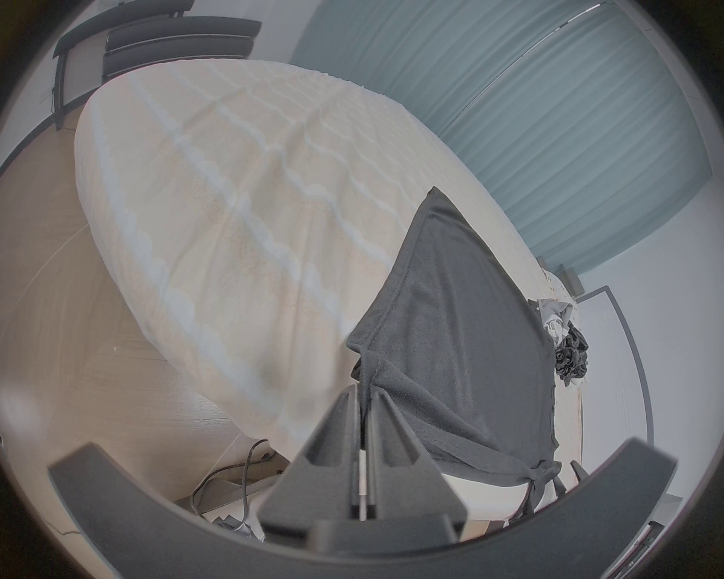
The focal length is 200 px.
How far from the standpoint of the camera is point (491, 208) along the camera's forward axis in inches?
28.95

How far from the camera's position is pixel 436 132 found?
1166 millimetres

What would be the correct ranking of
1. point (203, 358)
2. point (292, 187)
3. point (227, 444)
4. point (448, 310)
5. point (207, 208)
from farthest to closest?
1. point (227, 444)
2. point (448, 310)
3. point (292, 187)
4. point (207, 208)
5. point (203, 358)

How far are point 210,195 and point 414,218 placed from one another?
0.23 m

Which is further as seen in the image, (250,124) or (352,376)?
(250,124)

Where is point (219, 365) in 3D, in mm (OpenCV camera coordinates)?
(-79, 43, 91)

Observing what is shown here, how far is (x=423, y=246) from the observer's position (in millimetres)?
222

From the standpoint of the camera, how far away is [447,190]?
16.78 inches

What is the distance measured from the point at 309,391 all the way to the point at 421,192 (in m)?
0.35

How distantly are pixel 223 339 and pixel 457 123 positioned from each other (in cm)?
174.2

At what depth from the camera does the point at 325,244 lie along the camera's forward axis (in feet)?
0.51

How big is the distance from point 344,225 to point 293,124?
17.5 centimetres

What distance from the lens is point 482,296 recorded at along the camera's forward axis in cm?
25.0

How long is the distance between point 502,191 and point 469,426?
1708 mm

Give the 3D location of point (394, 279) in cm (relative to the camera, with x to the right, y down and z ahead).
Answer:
(3.1, -0.9, 17.3)

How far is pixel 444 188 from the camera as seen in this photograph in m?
0.43

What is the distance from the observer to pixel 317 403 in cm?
10.8

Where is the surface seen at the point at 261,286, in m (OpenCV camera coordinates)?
(-0.061, -0.002, 0.115)

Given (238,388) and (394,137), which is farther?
(394,137)

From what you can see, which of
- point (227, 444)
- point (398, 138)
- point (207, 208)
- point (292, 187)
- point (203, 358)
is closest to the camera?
point (203, 358)

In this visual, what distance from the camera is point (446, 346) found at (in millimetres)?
166

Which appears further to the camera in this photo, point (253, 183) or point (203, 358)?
point (253, 183)

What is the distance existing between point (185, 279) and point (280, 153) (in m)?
0.15
